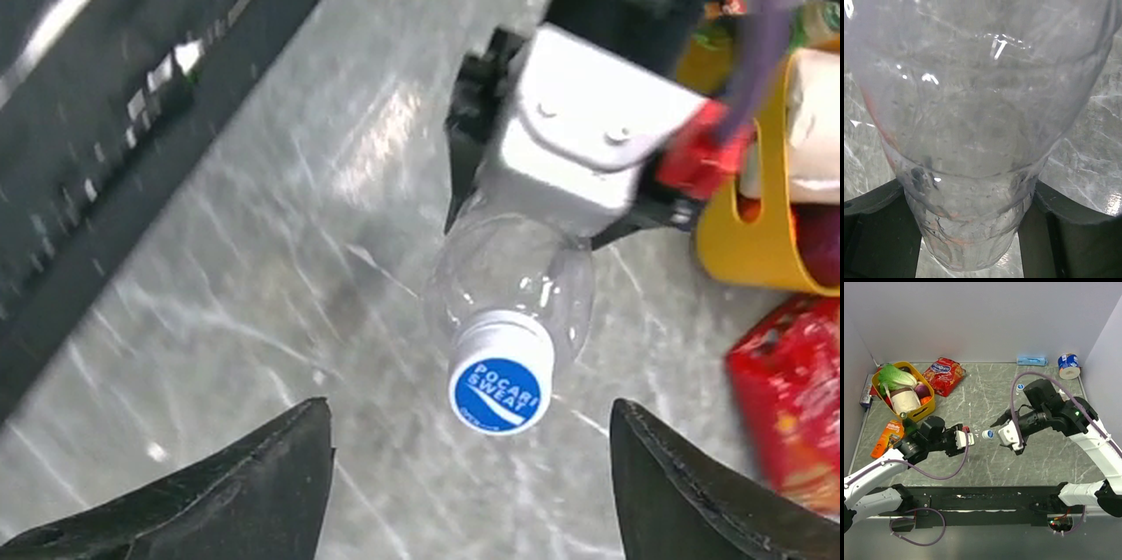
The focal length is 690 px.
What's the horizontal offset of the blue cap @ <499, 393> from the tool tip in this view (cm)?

0.7cm to the right

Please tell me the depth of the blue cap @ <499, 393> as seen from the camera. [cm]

around 19.9cm

